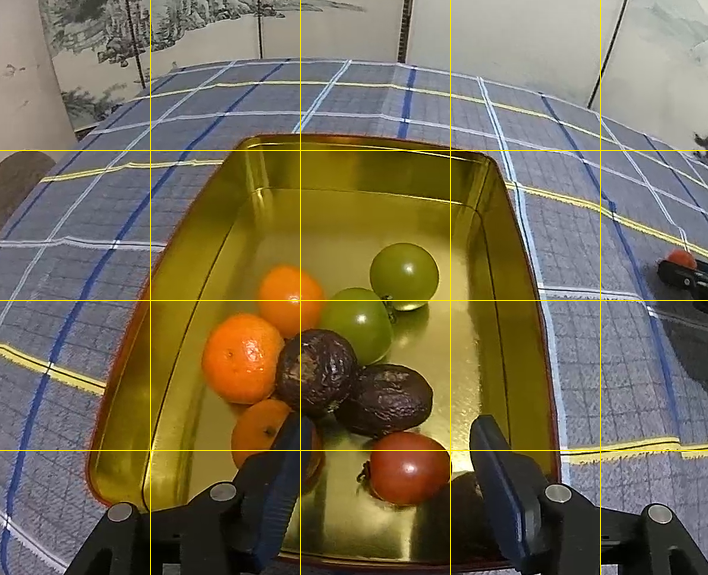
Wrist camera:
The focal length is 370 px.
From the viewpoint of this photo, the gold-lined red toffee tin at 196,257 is 19.6 centimeters away.
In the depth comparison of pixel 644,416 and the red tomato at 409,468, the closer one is the red tomato at 409,468.
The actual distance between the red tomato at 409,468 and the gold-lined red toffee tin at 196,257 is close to 15.8 centimeters.
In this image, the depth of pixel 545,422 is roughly 11.7 centimeters.
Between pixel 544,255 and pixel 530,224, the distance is 3.3 centimeters.
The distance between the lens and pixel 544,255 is 23.4 centimeters.
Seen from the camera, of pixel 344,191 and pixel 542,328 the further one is pixel 344,191.
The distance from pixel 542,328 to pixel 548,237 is 14.2 centimeters.
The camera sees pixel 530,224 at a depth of 25.5 centimeters.
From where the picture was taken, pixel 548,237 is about 24.7 centimeters away.
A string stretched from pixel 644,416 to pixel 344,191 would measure 25.3 centimeters.
